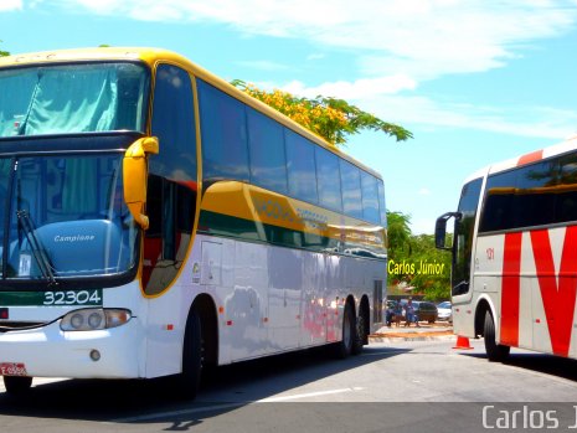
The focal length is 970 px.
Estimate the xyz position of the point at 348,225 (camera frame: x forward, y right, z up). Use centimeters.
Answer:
(1957, 120, -17)

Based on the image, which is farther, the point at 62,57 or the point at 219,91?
the point at 219,91

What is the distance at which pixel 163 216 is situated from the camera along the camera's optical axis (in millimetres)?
10156

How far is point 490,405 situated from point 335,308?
7.10m

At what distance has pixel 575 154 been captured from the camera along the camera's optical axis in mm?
14346

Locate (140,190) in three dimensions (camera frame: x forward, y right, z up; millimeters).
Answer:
(8873, -1359, 240)

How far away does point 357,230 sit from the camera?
20.6 meters

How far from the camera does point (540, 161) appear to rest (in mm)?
15843

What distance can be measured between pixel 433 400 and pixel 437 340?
22.8m

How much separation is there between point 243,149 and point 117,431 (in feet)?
17.2

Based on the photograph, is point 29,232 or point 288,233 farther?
point 288,233

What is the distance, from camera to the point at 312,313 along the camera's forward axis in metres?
16.7

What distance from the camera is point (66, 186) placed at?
963cm

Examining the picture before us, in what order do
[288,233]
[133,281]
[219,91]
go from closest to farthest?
[133,281], [219,91], [288,233]

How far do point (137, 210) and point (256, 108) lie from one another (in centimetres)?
533

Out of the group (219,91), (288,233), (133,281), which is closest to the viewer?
(133,281)

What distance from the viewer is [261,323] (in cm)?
1367

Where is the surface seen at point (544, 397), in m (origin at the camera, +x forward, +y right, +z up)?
(12.64, 3.30, -2.34)

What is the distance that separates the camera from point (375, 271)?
74.1 ft

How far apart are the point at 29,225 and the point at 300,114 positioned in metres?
22.7

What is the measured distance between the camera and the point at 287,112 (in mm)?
31955

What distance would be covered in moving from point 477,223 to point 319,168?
3.54 m
